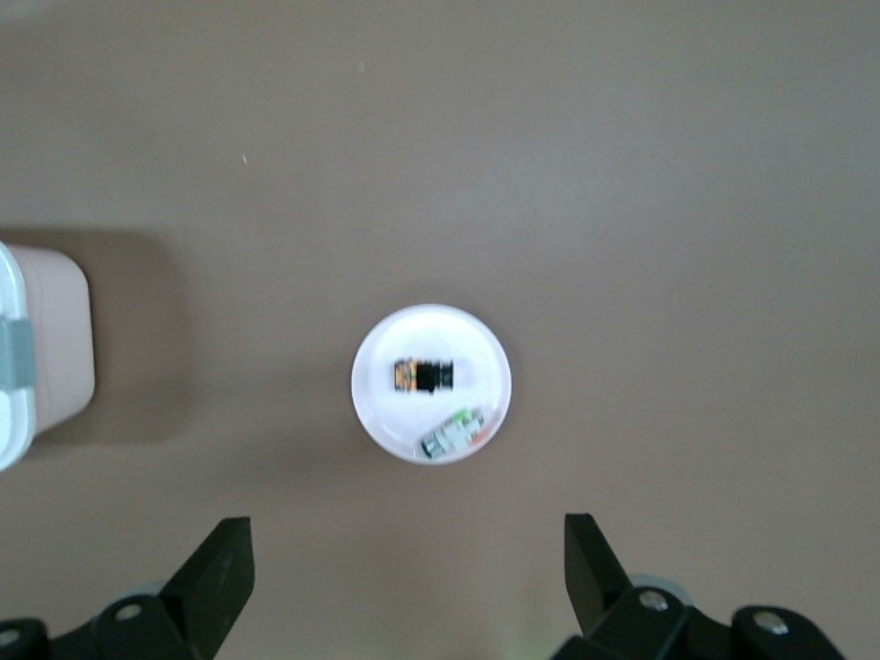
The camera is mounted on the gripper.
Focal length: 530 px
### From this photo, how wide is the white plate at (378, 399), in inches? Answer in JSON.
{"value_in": 7.4}

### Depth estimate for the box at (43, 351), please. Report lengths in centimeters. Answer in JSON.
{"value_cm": 51.6}

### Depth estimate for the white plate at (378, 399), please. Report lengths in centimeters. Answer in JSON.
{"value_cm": 63.4}

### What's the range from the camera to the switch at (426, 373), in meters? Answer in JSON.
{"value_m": 0.620}

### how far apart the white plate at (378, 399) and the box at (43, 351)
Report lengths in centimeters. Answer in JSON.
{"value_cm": 34.2}

